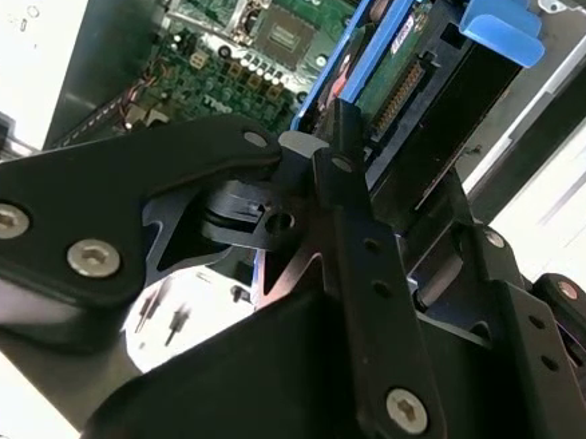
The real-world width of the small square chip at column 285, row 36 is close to 41 millimeters.
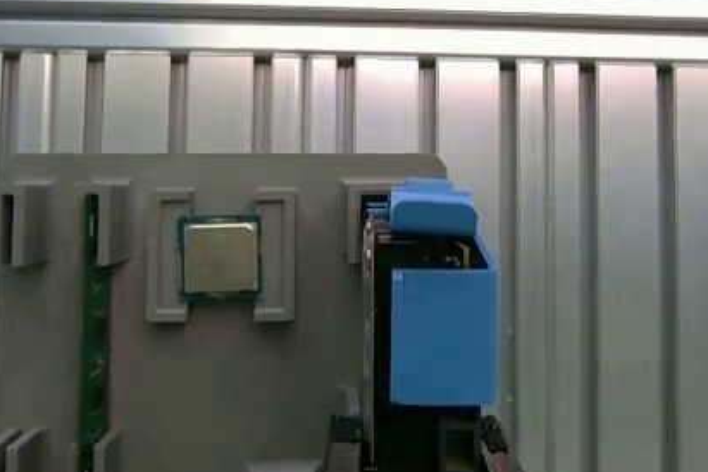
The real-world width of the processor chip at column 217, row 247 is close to 34 millimeters.
